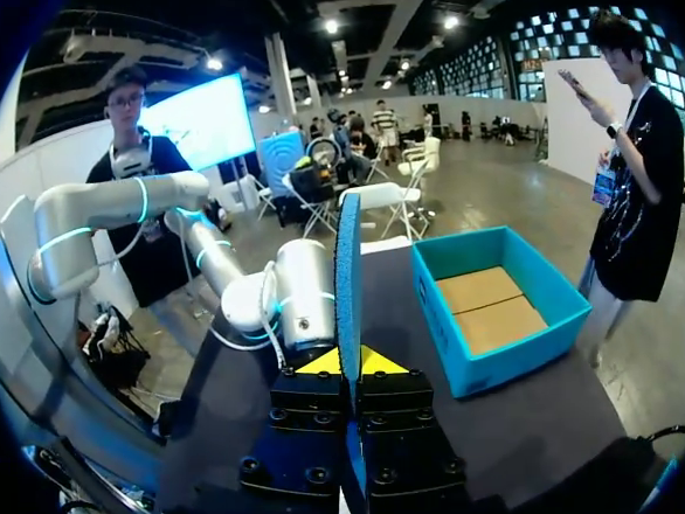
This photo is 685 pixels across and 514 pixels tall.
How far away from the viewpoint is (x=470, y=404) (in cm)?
35.2

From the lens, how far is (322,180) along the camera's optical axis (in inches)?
106.94

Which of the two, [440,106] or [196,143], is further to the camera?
[440,106]

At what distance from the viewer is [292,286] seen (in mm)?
402

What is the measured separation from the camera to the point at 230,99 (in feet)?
4.492

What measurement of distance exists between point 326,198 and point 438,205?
1589 mm

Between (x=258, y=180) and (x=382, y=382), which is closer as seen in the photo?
(x=382, y=382)

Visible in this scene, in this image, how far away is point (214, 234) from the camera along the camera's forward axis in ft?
1.794

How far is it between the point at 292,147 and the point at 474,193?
2.728m

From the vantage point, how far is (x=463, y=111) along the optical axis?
18.748 feet

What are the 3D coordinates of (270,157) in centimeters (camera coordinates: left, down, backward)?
(94.8, -130.1, -293.6)

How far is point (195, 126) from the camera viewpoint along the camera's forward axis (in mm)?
1356

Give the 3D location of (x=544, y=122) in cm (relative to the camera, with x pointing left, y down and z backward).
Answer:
(-516.7, -353.0, -401.3)

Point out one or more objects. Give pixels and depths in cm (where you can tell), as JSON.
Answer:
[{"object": "insole", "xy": [348, 268]}, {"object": "blue shoebox", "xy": [496, 333], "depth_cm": 46.3}]

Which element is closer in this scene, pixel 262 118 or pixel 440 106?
pixel 262 118

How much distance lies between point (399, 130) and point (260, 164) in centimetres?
394.4

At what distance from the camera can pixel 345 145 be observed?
320.5 cm

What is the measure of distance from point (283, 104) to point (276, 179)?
3.559 m
